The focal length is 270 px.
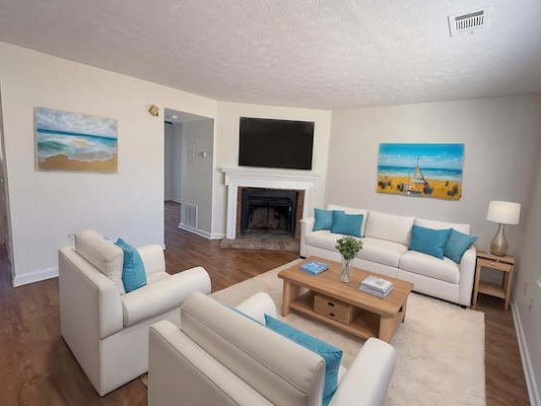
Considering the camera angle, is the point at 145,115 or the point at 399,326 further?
the point at 145,115

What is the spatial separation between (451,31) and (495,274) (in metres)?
3.29

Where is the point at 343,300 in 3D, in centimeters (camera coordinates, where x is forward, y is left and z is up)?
(237, -63, -84)

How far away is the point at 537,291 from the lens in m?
2.33

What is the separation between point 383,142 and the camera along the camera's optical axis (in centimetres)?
445

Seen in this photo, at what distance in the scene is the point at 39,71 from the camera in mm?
2861

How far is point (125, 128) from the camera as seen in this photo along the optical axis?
12.0 feet

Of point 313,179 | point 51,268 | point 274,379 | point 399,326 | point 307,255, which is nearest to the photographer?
point 274,379

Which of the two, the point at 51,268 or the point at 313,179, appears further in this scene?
the point at 313,179

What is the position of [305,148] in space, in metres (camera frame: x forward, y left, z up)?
(5.00, -0.66, 1.03)

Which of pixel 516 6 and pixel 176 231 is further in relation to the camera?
pixel 176 231

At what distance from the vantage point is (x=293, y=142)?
498 centimetres

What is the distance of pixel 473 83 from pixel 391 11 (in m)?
1.97

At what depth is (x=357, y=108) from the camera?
4700mm

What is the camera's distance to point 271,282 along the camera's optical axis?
3443 millimetres

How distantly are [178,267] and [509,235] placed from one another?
14.5ft

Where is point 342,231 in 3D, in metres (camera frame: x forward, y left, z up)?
(4.17, -1.11, -0.43)

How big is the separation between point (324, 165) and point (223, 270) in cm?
277

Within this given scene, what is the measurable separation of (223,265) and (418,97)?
365cm

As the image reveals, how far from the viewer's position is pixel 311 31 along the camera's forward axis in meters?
2.05

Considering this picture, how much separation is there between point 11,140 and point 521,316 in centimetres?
546

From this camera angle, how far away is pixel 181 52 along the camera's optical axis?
2.61m

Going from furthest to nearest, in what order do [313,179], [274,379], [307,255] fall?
[313,179] > [307,255] > [274,379]
